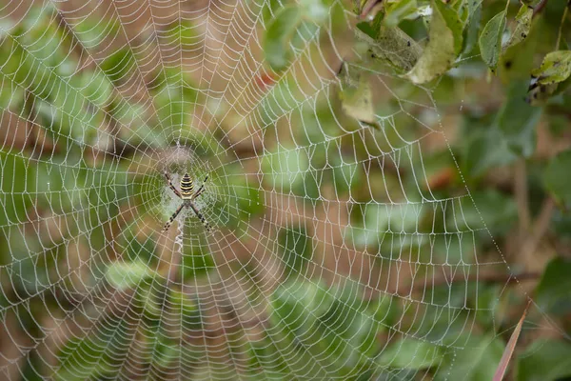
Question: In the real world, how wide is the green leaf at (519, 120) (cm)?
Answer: 3.1 cm

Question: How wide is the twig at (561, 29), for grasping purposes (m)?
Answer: 0.002 m

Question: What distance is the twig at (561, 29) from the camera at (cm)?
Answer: 69.9 cm

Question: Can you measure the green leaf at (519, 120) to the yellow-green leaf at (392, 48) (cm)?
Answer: 20.3 cm

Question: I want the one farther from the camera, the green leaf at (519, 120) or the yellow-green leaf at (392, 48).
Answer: the green leaf

